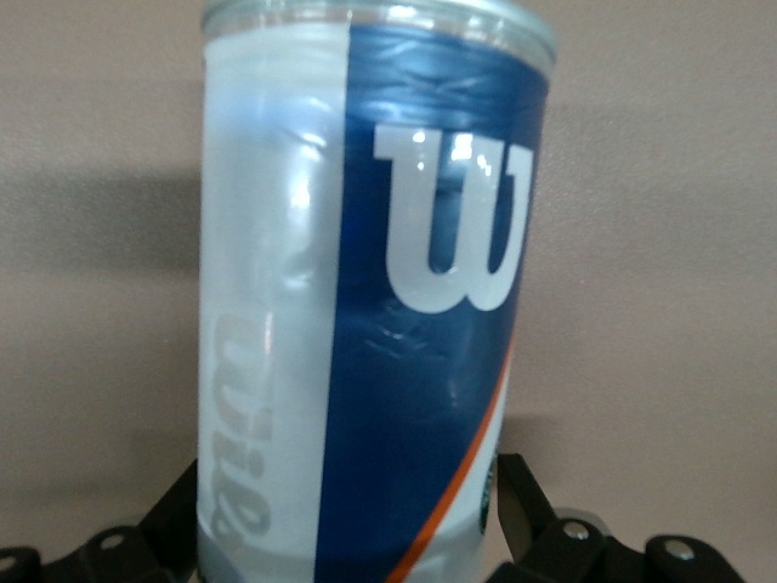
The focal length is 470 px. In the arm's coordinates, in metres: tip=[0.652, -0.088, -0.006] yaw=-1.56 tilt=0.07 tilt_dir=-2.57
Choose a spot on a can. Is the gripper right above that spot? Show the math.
Can: pixel (370, 139)
Going straight down, the gripper lands at: (360, 464)
Gap right in the image ~ 0.006 m
Gap up in the image ~ 0.100 m
Image right, in the arm's axes = (cos(yaw), sin(yaw)) = (cos(-1.56), sin(-1.56)) = (0.011, -1.000)
Image up, in the arm's axes = (-sin(yaw), cos(yaw)) = (1.000, 0.011)
Move = gap right * image right + gap up * image up = 0.006 * (0.011, -1.000) + 0.100 * (1.000, 0.011) = (0.100, -0.005) m
Goal = tip + move = (0.652, -0.088) + (0.100, -0.005) = (0.752, -0.093) m
Distance to move = sqrt(0.100**2 + (-0.005)**2) = 0.100 m
Lined up (within 0.02 m)? 0.100 >= 0.02, so no
